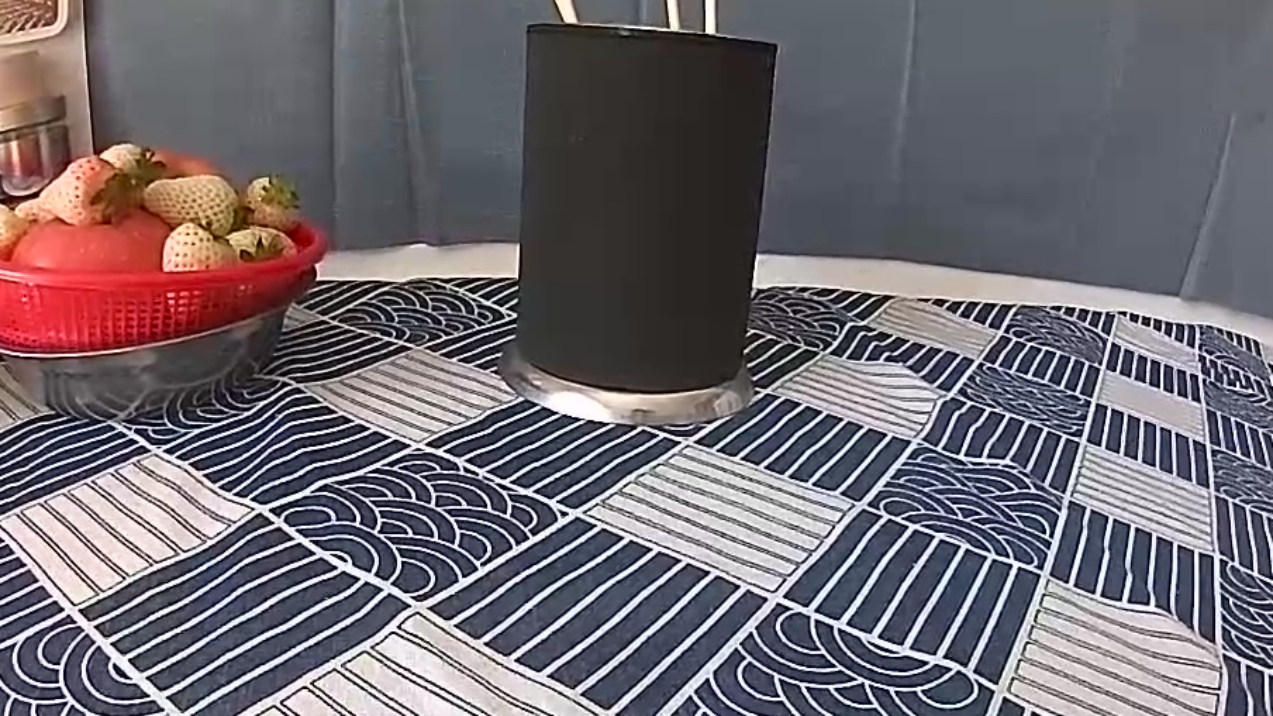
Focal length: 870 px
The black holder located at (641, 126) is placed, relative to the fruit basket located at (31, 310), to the right in this shot.
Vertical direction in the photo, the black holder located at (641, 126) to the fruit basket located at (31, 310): down.
